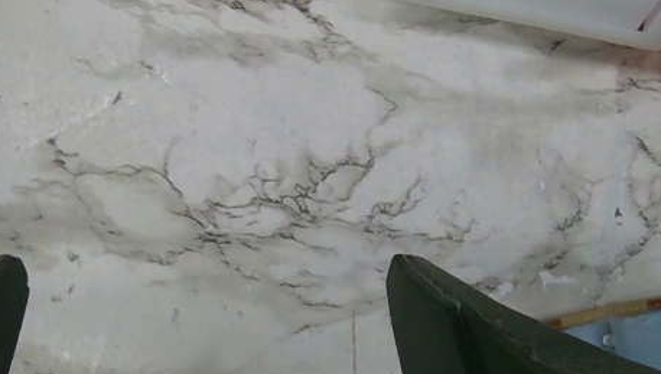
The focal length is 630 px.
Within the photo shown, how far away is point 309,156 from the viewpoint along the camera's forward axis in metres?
0.290

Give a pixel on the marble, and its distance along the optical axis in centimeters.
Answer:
(199, 97), 28.0 centimeters

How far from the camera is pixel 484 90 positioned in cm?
30.6

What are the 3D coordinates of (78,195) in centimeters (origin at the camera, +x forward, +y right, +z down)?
(27.0, -11.4, 0.4)

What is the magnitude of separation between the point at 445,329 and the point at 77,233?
205mm

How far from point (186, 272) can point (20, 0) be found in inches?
5.69

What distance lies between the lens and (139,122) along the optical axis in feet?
0.903

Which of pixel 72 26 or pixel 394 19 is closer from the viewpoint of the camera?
pixel 72 26

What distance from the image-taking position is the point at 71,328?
26.9cm

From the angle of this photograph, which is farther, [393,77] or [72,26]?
[393,77]

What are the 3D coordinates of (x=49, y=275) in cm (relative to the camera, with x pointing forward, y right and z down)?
(26.7, -12.7, 4.0)

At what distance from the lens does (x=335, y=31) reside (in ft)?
0.960

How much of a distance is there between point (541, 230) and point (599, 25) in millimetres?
94

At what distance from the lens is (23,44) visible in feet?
0.871

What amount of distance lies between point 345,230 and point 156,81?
0.362ft

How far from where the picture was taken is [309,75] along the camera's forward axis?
29.0 centimetres

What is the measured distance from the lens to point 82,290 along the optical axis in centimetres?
27.0
